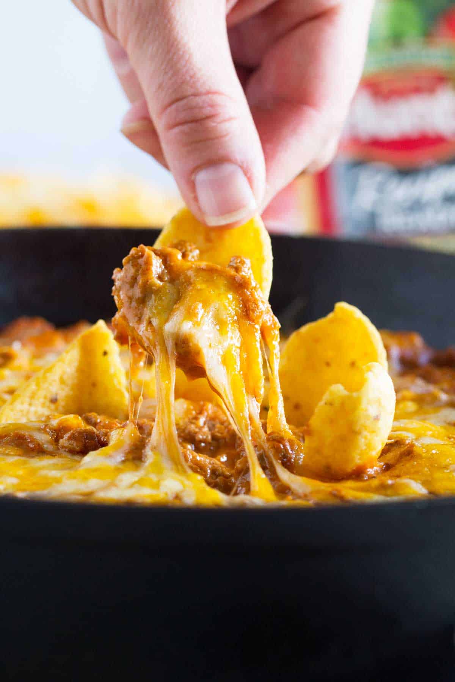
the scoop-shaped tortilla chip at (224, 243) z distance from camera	28.2 cm
